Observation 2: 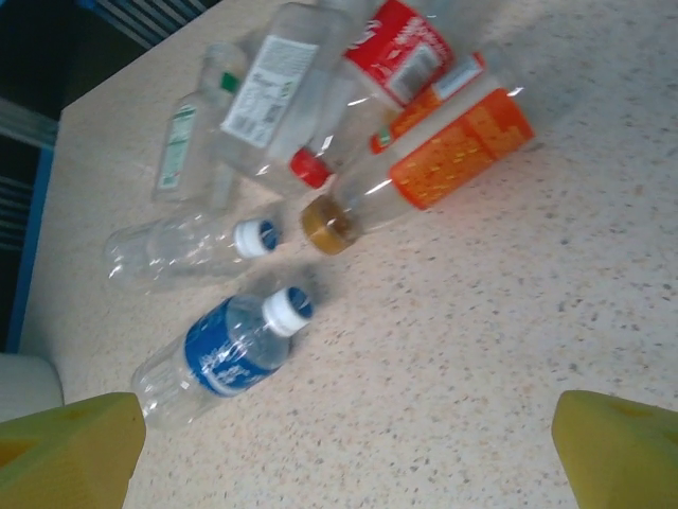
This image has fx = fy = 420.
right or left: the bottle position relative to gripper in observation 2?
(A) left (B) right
A
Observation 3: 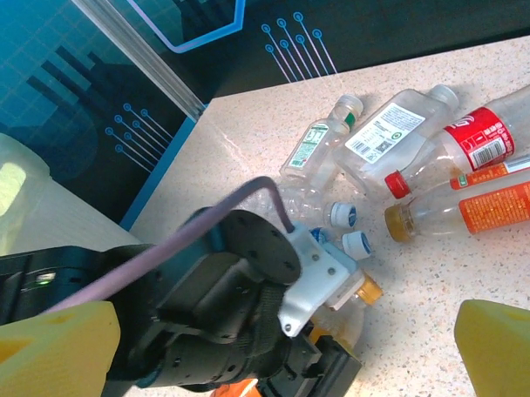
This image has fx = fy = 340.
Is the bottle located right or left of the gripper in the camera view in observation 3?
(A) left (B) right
B
